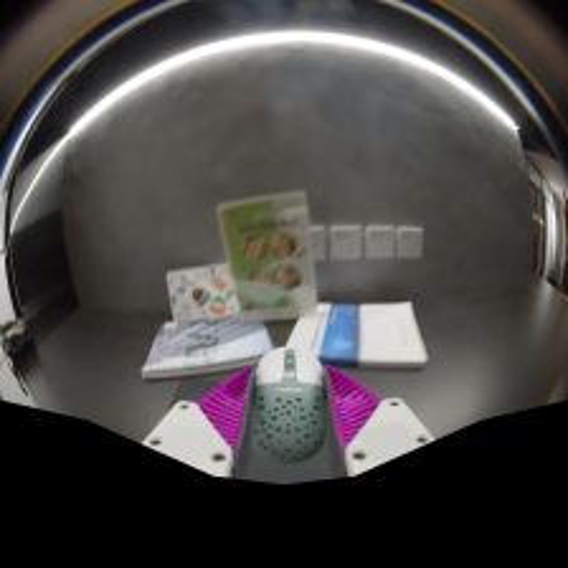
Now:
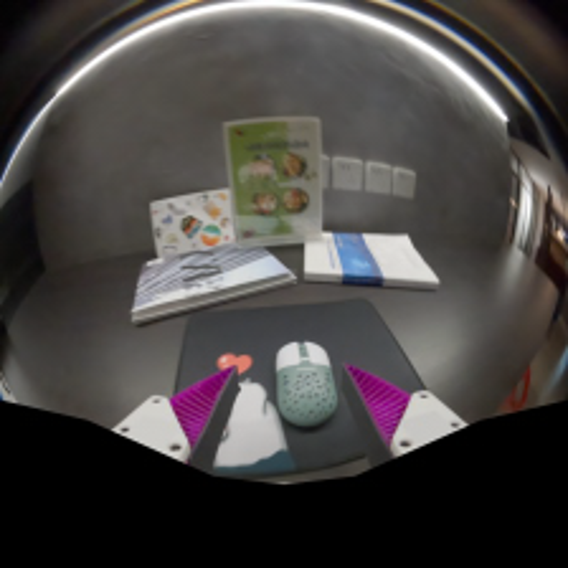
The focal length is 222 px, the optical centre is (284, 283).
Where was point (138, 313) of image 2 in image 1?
[146, 372]
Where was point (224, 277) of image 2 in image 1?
[217, 350]
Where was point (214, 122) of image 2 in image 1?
[214, 200]
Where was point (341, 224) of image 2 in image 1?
[342, 293]
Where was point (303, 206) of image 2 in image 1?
[296, 283]
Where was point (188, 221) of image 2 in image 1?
[198, 293]
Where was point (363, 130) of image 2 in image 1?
[360, 192]
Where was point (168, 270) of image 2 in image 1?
[178, 335]
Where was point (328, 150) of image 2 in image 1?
[323, 220]
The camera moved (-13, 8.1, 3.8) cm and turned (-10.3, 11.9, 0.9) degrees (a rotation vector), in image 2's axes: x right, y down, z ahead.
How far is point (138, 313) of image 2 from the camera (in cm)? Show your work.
Same point in image 1: (146, 372)
Lens distortion: too large to triangulate
Estimated depth ≈ 30.4 cm
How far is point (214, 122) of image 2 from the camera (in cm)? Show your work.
Same point in image 1: (214, 200)
Lens distortion: too large to triangulate
Estimated depth ≈ 42.2 cm
